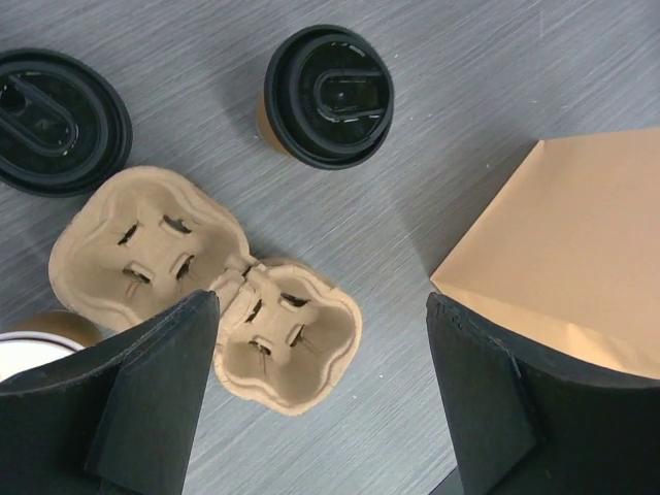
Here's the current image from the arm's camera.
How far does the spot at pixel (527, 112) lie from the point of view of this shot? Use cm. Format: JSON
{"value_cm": 44.6}
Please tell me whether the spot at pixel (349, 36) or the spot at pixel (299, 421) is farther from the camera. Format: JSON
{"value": "spot at pixel (299, 421)"}
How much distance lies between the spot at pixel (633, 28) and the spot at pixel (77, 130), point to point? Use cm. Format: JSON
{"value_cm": 61.7}
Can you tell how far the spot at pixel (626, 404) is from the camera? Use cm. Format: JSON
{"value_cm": 5.1}
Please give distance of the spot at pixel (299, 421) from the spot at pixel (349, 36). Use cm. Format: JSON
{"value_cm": 32.8}
